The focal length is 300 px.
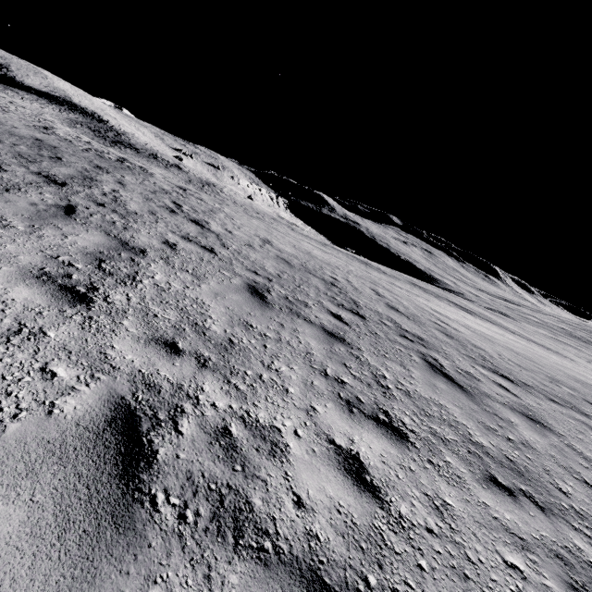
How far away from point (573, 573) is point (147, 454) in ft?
12.6

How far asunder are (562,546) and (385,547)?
2214 mm

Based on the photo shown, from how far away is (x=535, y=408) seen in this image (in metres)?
6.32

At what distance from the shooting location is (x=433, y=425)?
4.05 m

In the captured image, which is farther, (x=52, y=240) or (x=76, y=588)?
(x=52, y=240)

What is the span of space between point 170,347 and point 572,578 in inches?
171

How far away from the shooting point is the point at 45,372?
2375 millimetres

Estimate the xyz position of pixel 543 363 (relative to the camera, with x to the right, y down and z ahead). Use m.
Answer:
(10.60, 2.87, 12.68)

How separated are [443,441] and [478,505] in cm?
86

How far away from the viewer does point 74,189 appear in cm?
752

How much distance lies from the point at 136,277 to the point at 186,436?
3073mm

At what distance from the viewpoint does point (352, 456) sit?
2.90 metres

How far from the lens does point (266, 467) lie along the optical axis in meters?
2.38

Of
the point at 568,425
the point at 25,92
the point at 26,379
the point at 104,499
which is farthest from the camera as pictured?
the point at 25,92

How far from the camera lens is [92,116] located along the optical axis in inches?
3086

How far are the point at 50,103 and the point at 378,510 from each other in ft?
337

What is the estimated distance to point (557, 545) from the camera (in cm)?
290

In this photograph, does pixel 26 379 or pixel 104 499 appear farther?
pixel 26 379

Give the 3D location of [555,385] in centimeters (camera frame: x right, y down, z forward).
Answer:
(802, 276, 915)

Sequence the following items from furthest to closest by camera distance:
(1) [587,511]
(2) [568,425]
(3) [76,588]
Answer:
(2) [568,425]
(1) [587,511]
(3) [76,588]

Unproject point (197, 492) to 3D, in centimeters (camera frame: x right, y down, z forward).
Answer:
(-66, 131, 198)

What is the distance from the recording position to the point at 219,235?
941cm
